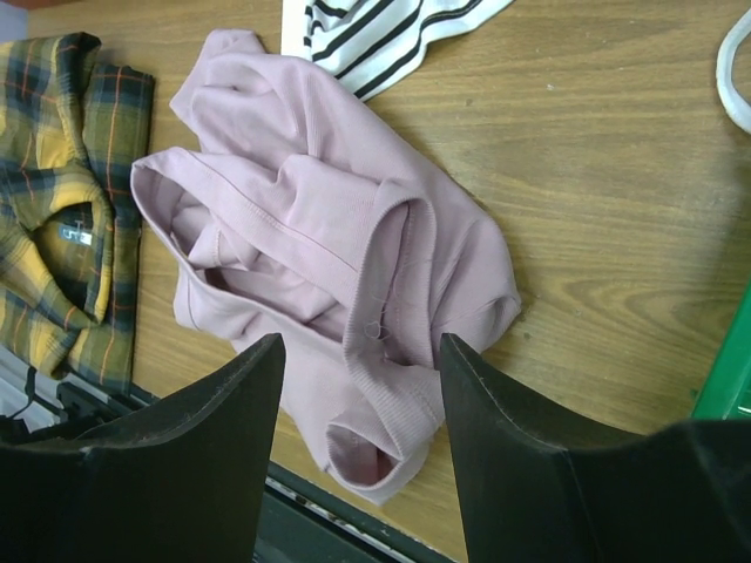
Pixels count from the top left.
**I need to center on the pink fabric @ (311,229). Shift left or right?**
Confirmed: left.

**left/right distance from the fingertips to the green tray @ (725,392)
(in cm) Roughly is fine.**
13 centimeters to the right or so.

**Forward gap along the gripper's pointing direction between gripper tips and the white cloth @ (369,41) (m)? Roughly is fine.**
About 0.22 meters along the axis.

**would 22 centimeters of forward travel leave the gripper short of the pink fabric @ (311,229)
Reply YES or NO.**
NO

